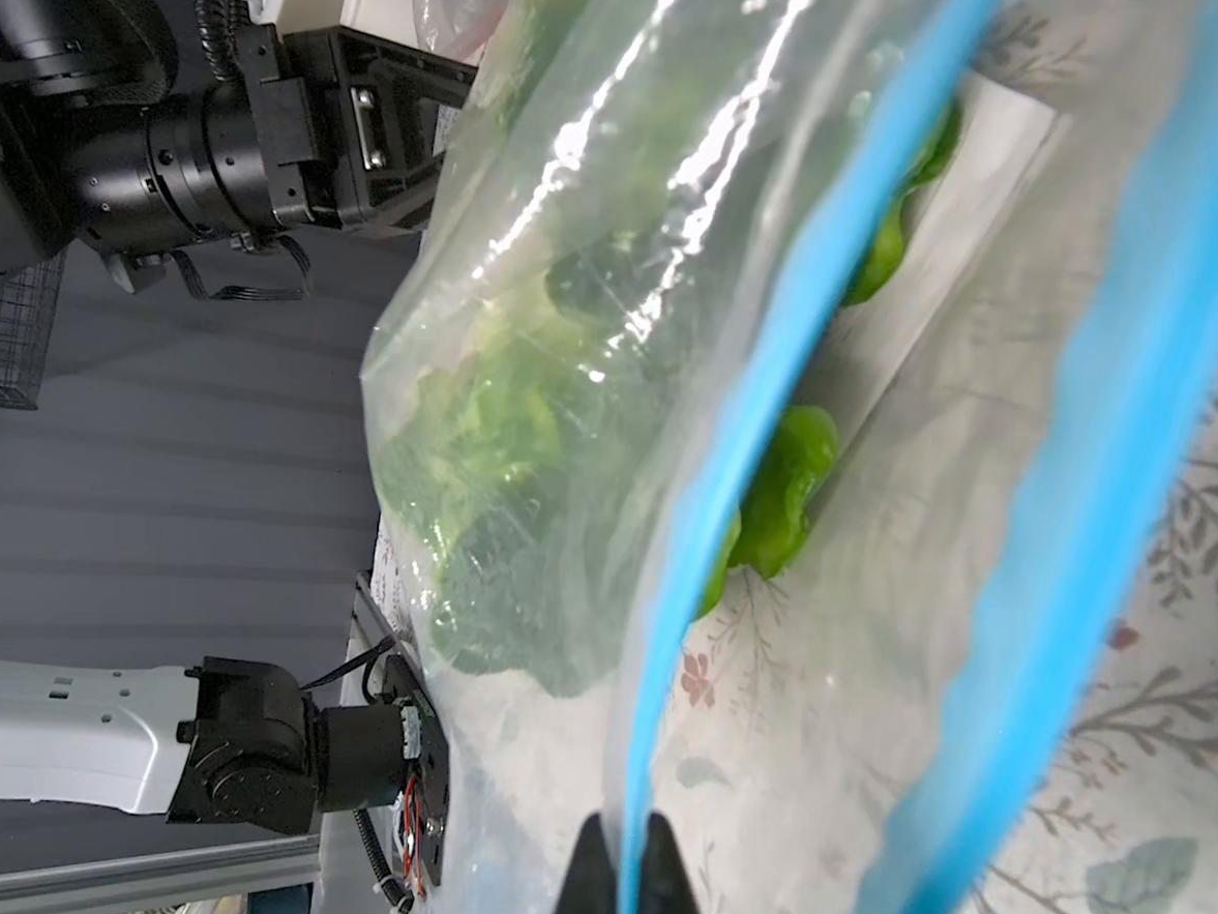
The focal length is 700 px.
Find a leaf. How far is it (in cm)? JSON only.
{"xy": [1137, 885], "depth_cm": 12.7}
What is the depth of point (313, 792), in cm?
42.8
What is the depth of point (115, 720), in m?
0.372
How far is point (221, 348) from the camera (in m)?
0.660
